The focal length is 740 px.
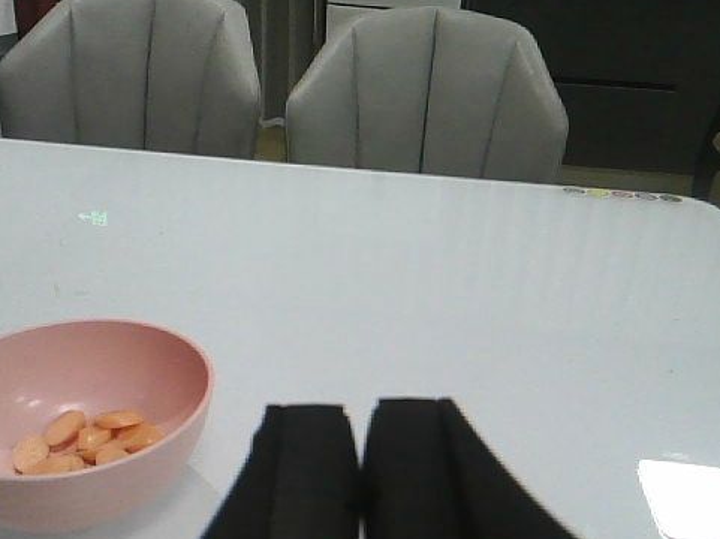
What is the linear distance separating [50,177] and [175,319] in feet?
1.238

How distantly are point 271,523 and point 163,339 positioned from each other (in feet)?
1.124

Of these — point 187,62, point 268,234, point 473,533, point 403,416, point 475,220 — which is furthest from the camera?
point 187,62

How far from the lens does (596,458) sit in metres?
0.434

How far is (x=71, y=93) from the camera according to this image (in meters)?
1.381

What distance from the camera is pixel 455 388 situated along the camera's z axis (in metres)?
0.490

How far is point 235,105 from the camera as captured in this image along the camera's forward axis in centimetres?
130.3

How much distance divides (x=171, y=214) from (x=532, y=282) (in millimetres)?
360

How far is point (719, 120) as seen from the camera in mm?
2125

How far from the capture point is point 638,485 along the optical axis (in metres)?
0.416

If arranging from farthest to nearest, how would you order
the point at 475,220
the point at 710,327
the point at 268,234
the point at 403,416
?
the point at 475,220 > the point at 268,234 > the point at 710,327 > the point at 403,416

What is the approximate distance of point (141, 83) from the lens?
1.416 m

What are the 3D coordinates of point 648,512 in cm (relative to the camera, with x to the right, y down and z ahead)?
(15.1, 12.7, 39.6)

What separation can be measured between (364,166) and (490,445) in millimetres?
968

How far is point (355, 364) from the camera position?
507 mm

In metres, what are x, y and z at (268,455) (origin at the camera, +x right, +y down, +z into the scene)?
(-0.012, 0.024, 0.096)

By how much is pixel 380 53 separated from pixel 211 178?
582 mm

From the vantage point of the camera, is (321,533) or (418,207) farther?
(418,207)

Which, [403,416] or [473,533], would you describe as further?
[403,416]

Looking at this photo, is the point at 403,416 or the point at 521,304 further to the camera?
the point at 521,304

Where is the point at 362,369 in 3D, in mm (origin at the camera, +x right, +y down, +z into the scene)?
(2, 68, 502)

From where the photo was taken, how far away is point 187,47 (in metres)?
1.371

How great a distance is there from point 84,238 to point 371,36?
811 mm
